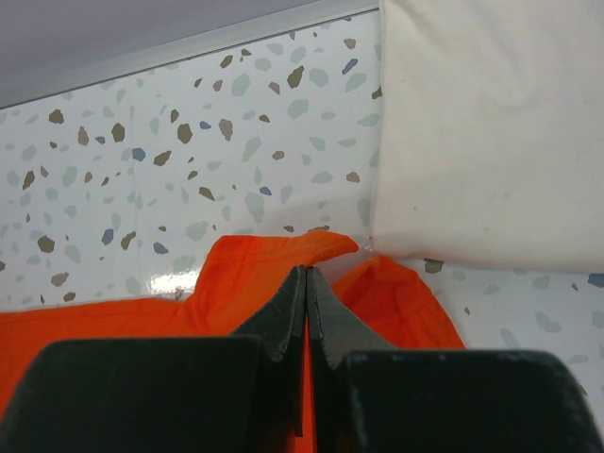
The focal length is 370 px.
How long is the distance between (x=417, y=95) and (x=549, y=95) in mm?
78

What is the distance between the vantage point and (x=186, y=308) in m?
0.304

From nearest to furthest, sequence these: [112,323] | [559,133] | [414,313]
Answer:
[559,133] → [414,313] → [112,323]

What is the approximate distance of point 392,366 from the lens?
32 mm

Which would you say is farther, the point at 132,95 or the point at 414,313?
the point at 132,95

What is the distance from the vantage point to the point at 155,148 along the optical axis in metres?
0.339

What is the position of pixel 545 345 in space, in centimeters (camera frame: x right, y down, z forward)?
(16.4, 7.9, 25.5)

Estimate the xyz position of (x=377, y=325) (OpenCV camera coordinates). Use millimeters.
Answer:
(47, 65, 260)

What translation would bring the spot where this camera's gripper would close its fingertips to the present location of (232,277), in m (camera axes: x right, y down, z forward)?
(-0.056, 0.016, 0.127)

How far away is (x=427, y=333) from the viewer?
25.3cm

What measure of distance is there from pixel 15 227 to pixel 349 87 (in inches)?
13.87

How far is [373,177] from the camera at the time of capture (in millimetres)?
292

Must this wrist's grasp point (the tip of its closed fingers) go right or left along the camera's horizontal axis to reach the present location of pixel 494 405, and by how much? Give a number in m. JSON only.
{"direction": "right", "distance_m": 0.017}

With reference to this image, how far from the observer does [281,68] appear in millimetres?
318

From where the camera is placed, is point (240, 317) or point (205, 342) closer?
point (205, 342)

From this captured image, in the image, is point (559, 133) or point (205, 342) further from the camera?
point (559, 133)

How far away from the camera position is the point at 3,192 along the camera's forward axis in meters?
0.375

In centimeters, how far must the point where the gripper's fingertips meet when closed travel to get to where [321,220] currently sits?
15.2

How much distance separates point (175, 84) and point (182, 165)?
78mm

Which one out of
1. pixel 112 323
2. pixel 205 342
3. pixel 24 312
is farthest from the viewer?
pixel 24 312

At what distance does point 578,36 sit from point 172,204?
1.048 feet

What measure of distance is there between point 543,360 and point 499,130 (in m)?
0.229

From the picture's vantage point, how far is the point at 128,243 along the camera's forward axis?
33.6 centimetres

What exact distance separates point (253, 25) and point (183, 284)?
0.239 metres

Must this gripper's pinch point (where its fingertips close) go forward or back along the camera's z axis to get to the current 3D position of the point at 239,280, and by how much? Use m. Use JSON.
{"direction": "forward", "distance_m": 0.123}

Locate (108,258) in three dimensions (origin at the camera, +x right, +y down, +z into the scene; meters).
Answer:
(-0.186, 0.024, 0.340)

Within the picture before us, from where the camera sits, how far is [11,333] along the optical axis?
0.352 m
